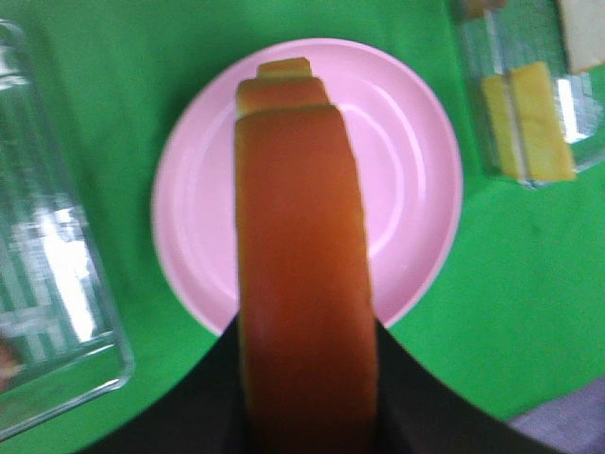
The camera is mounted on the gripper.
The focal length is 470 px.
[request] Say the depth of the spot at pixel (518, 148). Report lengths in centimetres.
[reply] Depth: 33 centimetres.
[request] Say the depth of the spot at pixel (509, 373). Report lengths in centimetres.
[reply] Depth: 41 centimetres.
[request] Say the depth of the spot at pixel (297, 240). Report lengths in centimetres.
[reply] Depth: 7 centimetres.
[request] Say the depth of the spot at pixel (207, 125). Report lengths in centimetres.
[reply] Depth: 29 centimetres.
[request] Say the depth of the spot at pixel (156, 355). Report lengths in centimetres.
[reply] Depth: 30 centimetres.
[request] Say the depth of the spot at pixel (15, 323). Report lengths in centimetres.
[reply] Depth: 27 centimetres.
